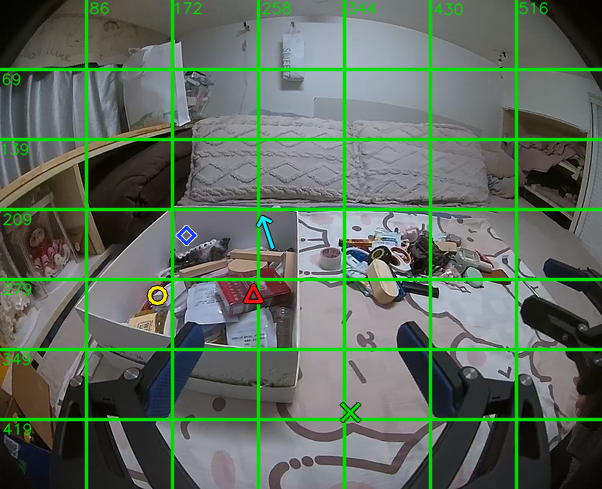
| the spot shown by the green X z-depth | 21.5cm |
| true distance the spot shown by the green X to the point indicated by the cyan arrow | 35.6cm |
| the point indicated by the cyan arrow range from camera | 43.2cm |
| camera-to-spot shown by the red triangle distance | 28.0cm |
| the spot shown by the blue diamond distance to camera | 44.3cm |
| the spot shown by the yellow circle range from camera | 27.3cm |
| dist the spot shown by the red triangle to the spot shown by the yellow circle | 13.9cm |
